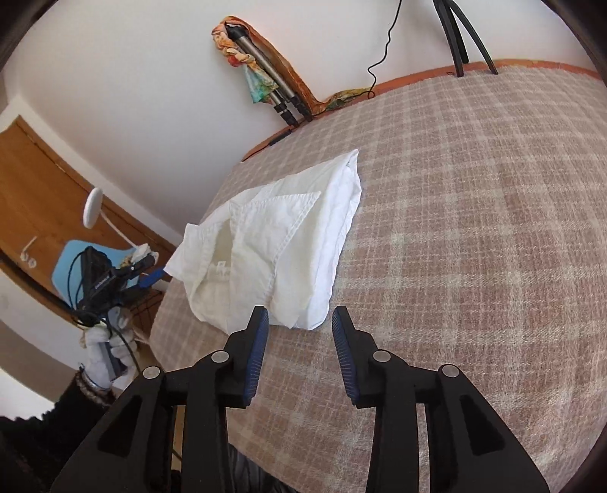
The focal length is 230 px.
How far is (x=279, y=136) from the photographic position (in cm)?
52.3

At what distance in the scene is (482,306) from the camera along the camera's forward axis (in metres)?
0.10

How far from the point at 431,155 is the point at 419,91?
189 mm

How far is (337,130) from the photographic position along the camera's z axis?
356mm

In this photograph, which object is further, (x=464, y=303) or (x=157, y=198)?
(x=157, y=198)

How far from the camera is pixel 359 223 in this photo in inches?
8.41

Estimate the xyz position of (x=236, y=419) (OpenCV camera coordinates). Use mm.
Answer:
(-61, 164, 178)

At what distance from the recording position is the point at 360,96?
39.8 cm

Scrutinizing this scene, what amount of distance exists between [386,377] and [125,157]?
1.36m

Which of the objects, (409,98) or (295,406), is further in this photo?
(409,98)

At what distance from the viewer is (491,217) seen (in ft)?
0.41

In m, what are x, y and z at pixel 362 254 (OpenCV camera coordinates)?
(0.052, 0.003, 0.189)

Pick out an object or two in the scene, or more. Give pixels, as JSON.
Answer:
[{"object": "blue chair", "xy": [62, 275]}, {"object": "wooden door", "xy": [45, 197]}]

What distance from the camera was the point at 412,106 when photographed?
0.26 m

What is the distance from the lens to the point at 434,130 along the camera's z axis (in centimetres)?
21.0

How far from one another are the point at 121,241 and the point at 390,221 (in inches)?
63.24

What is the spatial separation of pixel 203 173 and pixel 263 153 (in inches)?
18.11

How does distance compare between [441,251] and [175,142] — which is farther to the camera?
[175,142]
